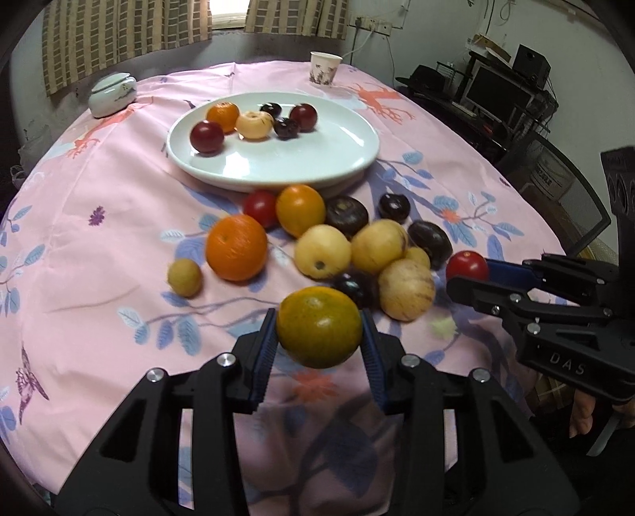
[request] Camera distance of the point at (433, 393)?
[reply] Estimated at 5.8 cm.
[request] Estimate the distance from the camera to the point at (447, 72).
[reply] Approximately 102.6 cm.
[request] The point at (429, 154) and the point at (178, 339): which one is nearer to the camera?
[reply] Looks like the point at (178, 339).
[request] How far away from the viewer does the point at (452, 221) sit?
[reply] The camera is 24.3 cm from the point at (452, 221).
[request] How far into the scene is the point at (133, 372), counting from the camera?
[reply] Its depth is about 11.0 cm.
[request] Tell me the distance from the viewpoint to the point at (312, 342).
[reply] About 9.3 cm.
